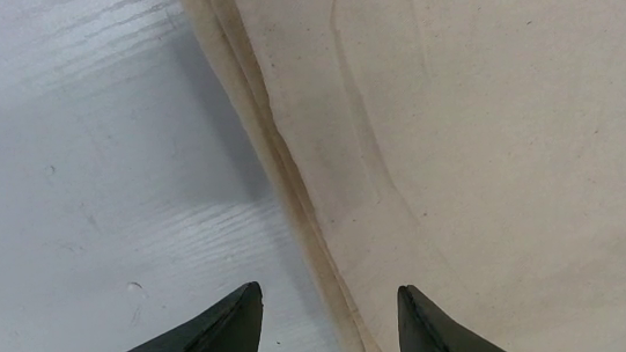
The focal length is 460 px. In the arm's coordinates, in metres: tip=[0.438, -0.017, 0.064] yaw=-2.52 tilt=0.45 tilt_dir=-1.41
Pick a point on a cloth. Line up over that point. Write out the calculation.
Cloth: pixel (480, 132)
Spot straight below the gripper: (312, 233)
Gap right in the picture ≈ 0.070 m
Gap up in the picture ≈ 0.039 m
Picture right, in the arm's axes = (cos(yaw), sin(yaw)) = (cos(-2.52), sin(-2.52)) = (-0.813, -0.582)
Picture up, in the arm's axes = (-sin(yaw), cos(yaw)) = (0.582, -0.813)
Move = gap right × picture right + gap up × picture up = 0.070 × (-0.813, -0.582) + 0.039 × (0.582, -0.813) = (-0.034, -0.072) m
Target = tip + move = (0.438, -0.017) + (-0.034, -0.072) = (0.404, -0.089) m
Distance to move = √((-0.034)² + (-0.072)²) = 0.080 m
Already lined up (within 0.02 m)? 0.080 ≥ 0.02, so no
